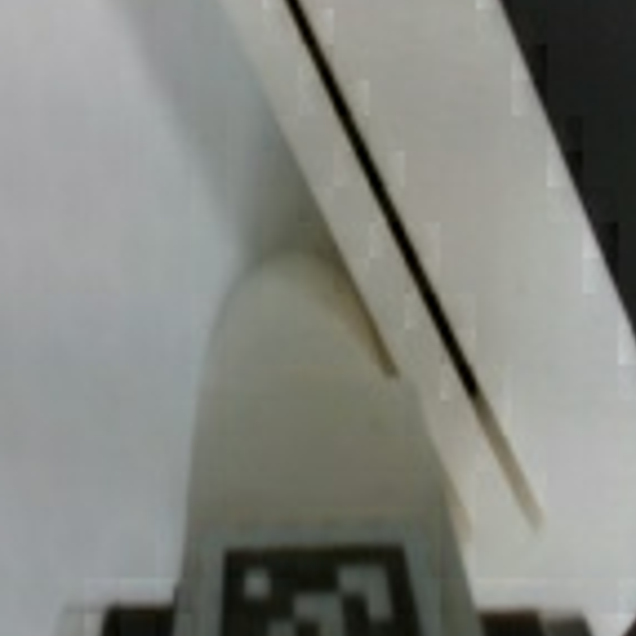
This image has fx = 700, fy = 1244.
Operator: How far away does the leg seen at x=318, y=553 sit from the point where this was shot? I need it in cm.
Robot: approx. 6.5cm
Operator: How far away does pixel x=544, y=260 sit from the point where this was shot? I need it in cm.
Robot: approx. 10.5cm
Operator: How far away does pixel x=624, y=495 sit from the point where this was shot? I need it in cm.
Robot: approx. 11.5cm
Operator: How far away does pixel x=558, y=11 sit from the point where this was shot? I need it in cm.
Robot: approx. 12.6cm
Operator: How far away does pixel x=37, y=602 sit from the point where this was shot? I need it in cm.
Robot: approx. 13.2cm
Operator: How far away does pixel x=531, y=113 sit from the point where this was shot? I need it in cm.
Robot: approx. 10.0cm
